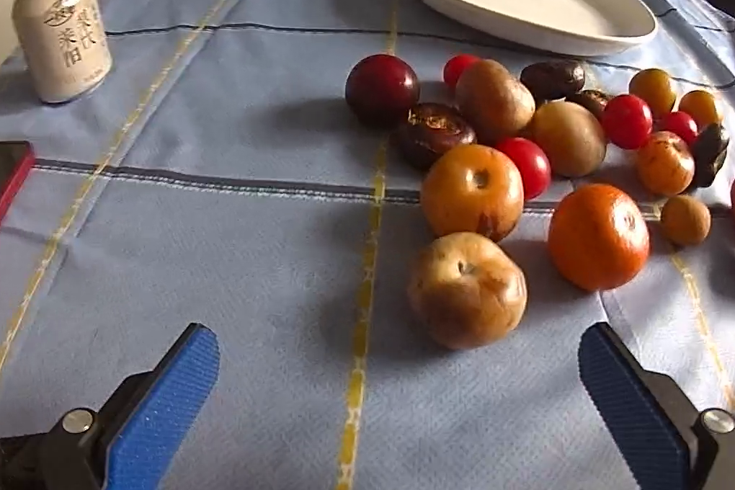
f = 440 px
**Question:** How wide must the gripper open to fit around the tan apple at (466, 288)?
**Answer:** 1.5 in, roughly.

**Question:** how far is it the tan apple at (466, 288) to the drink can at (58, 21)
**Answer:** About 11.3 in apart.

**Question:** The tan apple at (466, 288) is how far from the camera?
**Answer:** I'd say 5.7 in.

